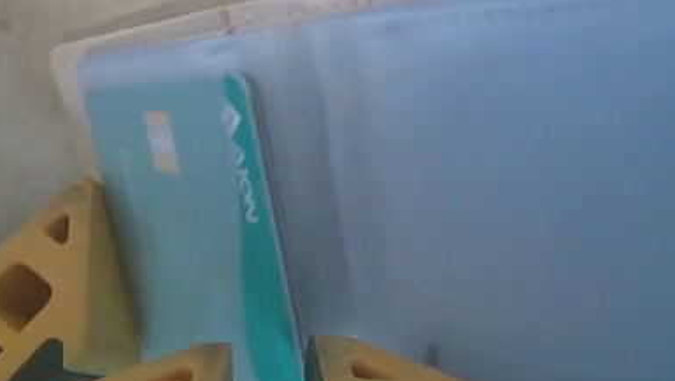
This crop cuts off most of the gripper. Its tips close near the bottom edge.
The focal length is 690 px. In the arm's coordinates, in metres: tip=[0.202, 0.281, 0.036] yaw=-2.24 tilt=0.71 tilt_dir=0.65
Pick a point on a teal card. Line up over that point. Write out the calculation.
Teal card: pixel (221, 230)
Spot straight below the gripper: (352, 310)
Gap right in the image ≈ -0.023 m
Gap up in the image ≈ 0.008 m
Image right, in the arm's axes = (cos(yaw), sin(yaw)) = (cos(-2.24), sin(-2.24)) = (-0.620, -0.784)
Image up, in the arm's axes = (-sin(yaw), cos(yaw)) = (0.784, -0.620)
Move = gap right · image right + gap up · image up = -0.023 · (-0.620, -0.784) + 0.008 · (0.784, -0.620) = (0.021, 0.013) m
Goal = tip + move = (0.202, 0.281) + (0.021, 0.013) = (0.223, 0.294) m
Length of the move = √(0.021² + 0.013²) = 0.025 m
Lined up before the move (within 0.02 m)? 0.025 ≥ 0.02, so no
